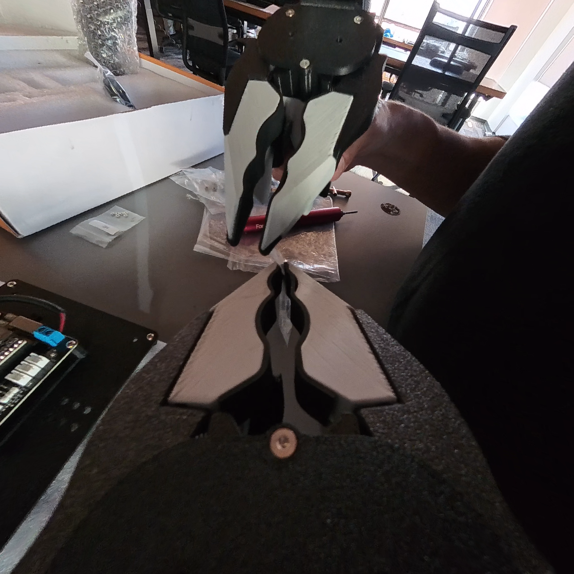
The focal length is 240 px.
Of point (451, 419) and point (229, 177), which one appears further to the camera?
point (229, 177)

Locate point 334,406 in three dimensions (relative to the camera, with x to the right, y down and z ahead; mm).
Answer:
(13, 33, 67)

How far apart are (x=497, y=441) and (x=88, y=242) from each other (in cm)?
36.5

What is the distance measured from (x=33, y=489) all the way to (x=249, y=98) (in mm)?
249

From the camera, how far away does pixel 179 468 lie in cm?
4.8

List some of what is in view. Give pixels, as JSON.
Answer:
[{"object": "clear bag", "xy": [284, 313]}]

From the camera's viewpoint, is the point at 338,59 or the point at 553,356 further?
the point at 338,59

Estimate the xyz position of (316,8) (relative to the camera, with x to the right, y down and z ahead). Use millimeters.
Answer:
(18, -173, 149)

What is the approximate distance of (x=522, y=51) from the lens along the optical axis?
3.71 m

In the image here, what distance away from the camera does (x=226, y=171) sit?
0.14 meters

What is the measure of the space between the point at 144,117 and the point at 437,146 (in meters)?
0.32

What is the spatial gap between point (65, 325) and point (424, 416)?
237 millimetres

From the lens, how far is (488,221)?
16.2 cm

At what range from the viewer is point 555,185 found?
131mm

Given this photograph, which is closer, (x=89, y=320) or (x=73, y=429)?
(x=73, y=429)

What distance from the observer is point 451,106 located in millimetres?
1569

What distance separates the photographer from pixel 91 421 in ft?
0.50

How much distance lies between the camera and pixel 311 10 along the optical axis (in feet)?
0.49
